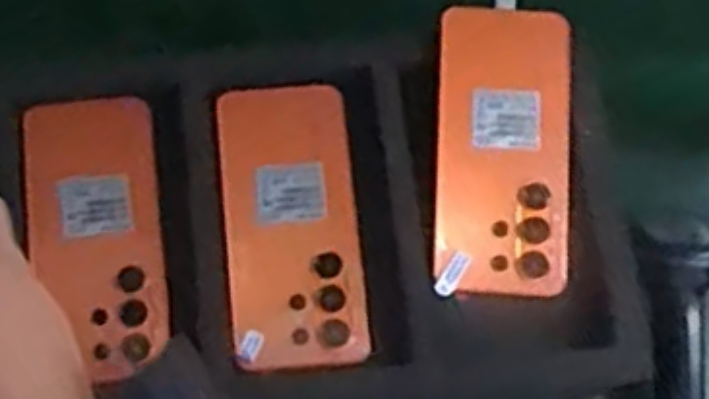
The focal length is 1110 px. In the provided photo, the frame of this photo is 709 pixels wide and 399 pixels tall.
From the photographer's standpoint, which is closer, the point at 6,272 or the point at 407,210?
the point at 6,272

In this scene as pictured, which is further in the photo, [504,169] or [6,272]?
[504,169]

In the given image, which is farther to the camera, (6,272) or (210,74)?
(210,74)

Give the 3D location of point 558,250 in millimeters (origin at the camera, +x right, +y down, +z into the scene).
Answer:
(117, 30, 647)

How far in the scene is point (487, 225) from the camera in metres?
0.650

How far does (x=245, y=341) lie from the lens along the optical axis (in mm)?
622

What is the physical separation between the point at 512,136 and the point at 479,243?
0.217ft

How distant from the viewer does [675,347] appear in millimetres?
701

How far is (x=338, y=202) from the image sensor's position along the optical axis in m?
0.648

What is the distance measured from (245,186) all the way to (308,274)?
0.209ft

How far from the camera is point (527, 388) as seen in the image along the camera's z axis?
632 millimetres

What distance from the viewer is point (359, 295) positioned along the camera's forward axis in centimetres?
63.6

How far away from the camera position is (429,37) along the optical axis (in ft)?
2.173

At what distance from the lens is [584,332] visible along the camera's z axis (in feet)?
2.079

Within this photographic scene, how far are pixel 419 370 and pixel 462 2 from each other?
218 mm

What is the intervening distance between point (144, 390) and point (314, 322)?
0.191 m

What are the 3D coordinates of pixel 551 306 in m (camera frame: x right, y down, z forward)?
(0.112, 0.061, 0.641)

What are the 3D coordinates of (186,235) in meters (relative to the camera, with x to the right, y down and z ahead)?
(-0.098, 0.021, 0.639)

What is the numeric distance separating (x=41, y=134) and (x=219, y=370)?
174mm

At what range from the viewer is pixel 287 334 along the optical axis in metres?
0.626

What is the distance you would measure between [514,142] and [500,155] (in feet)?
0.038
